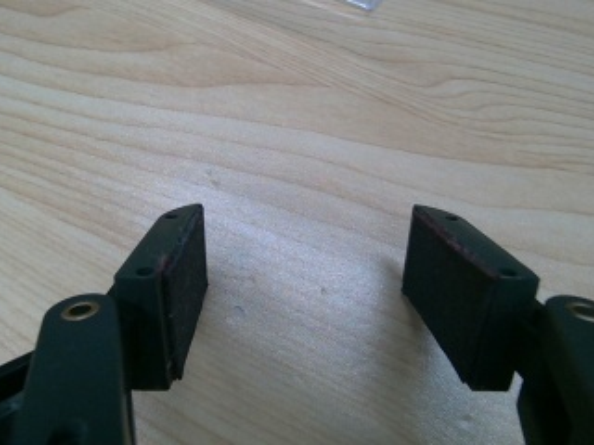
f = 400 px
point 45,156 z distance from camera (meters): 0.128
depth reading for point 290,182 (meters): 0.127
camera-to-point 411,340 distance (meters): 0.106
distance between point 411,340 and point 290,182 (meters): 0.057
